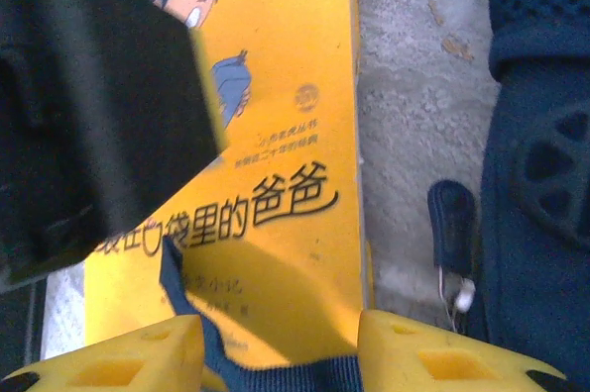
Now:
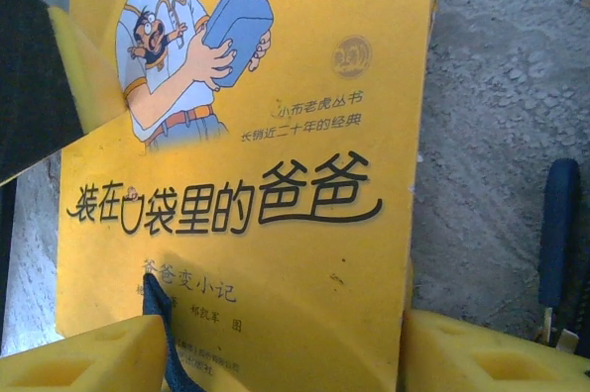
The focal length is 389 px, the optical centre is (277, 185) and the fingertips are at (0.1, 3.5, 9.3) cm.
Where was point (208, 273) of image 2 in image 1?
[218, 274]
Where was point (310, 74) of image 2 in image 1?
[280, 113]
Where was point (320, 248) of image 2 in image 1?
[300, 235]
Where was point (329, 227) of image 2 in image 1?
[304, 218]
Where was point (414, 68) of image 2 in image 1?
[348, 100]
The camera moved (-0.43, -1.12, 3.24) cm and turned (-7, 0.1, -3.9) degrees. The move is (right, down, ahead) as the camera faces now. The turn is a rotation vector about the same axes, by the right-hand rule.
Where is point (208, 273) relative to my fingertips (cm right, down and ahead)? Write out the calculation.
Same point in image 1: (218, 274)
Lens distortion: small
Without the rotation = (218, 274) rotated by (7, -0.1, 3.9) degrees = (214, 221)
Disparity in y = 221 - 273 = -52 px
Pixels from centre = 221 - 185 = 36 px
Depth = (focal length * move down - pixels from centre * move ahead) / disparity = (389 * (-1.12) - 36 * 3.24) / (-52) = (-435.68 - 116.64) / (-52) = -552.32 / (-52) = 10.6 cm
Right of the camera = (x - centre x) * depth / focal length = (208 - 277) * 10.6 / 389 = -1.9 cm
Down from the camera = (y - centre y) * depth / focal length = (273 - 185) * 10.6 / 389 = 2.4 cm
From the fingertips = (right, down, depth) - fingertips = (-1.9, 2.4, 10.6) - (0.1, 3.5, 9.3) = (-2.0, -1.1, 1.3) cm
Between the fingers? no
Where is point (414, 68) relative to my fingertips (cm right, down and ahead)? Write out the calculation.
Same point in image 1: (348, 100)
Lens distortion: small
Without the rotation = (348, 100) rotated by (7, -0.1, 3.9) degrees = (357, 54)
Disparity in x = 357 - 414 = -57 px
Pixels from centre = 357 - 277 = 80 px
Depth = (focal length * move right - pixels from centre * move ahead) / disparity = (389 * (-0.43) - 80 * 3.24) / (-57) = (-167.27 - 259.2) / (-57) = -426.47 / (-57) = 7.5 cm
Right of the camera = (x - centre x) * depth / focal length = (414 - 277) * 7.5 / 389 = 2.6 cm
Down from the camera = (y - centre y) * depth / focal length = (68 - 185) * 7.5 / 389 = -2.3 cm
From the fingertips = (right, down, depth) - fingertips = (2.6, -2.3, 7.5) - (0.1, 3.5, 9.3) = (2.5, -5.8, -1.8) cm
Between the fingers? no
